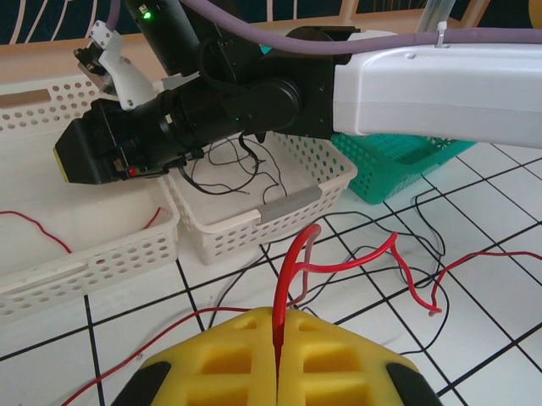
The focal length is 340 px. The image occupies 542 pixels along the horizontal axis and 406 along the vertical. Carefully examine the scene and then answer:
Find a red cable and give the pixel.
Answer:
(296,254)

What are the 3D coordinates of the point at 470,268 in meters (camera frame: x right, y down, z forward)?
(0.255, 0.081, 0.421)

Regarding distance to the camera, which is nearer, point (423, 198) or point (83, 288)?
point (83, 288)

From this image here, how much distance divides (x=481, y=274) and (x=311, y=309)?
228mm

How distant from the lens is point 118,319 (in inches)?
13.27

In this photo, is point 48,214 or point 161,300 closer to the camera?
point 161,300

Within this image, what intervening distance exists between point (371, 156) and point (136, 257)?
0.285 meters

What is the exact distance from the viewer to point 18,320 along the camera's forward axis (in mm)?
326

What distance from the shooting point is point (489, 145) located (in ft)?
2.022

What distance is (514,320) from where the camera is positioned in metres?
0.378

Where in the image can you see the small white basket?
(288, 203)

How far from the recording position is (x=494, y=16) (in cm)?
69.9

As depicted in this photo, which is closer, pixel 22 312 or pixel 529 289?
pixel 22 312

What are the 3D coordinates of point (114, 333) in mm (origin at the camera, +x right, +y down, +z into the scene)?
(-152, 127, 327)

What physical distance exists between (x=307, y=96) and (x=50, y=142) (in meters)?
0.456

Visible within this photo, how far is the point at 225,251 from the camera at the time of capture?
1.242 feet

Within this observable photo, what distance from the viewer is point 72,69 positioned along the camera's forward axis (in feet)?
1.730

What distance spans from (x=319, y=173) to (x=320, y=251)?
0.110 metres

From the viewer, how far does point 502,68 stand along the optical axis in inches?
6.92
